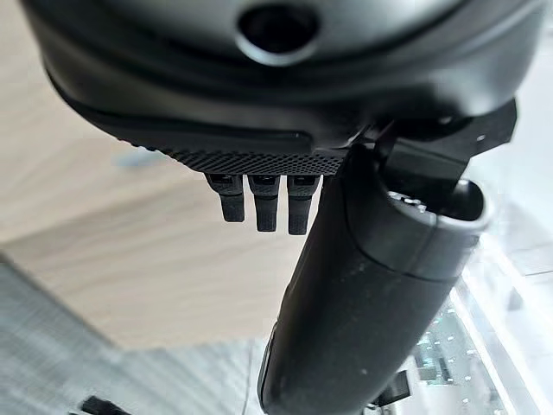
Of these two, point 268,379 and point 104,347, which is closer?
point 268,379

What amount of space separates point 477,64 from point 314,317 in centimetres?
6.5

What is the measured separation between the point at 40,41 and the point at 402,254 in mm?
80

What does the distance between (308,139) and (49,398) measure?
0.89 meters

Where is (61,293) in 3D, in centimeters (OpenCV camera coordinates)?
(-58.5, 19.4, 67.6)

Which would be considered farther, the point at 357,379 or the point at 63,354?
the point at 63,354

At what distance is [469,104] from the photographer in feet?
0.17

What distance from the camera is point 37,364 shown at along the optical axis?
0.59m

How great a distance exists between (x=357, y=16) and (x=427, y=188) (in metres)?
0.04

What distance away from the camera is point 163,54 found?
4.5 centimetres

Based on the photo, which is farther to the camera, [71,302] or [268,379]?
[71,302]

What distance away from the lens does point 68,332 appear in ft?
2.21

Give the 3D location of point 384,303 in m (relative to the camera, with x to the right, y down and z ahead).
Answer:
(0.023, 0.020, 0.063)

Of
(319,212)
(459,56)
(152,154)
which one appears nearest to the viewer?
(459,56)

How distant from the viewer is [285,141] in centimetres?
6.0

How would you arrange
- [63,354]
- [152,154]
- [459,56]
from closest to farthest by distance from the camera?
1. [459,56]
2. [152,154]
3. [63,354]

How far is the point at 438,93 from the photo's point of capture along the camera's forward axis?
0.05 metres

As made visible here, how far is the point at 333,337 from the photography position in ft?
0.23

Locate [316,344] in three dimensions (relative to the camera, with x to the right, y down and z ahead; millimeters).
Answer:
(8, 35, 73)

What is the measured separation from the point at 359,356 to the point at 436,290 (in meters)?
0.03

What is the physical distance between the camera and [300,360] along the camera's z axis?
7.8 centimetres

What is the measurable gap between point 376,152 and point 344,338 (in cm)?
4.8

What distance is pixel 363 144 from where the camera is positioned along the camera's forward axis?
6.3 centimetres
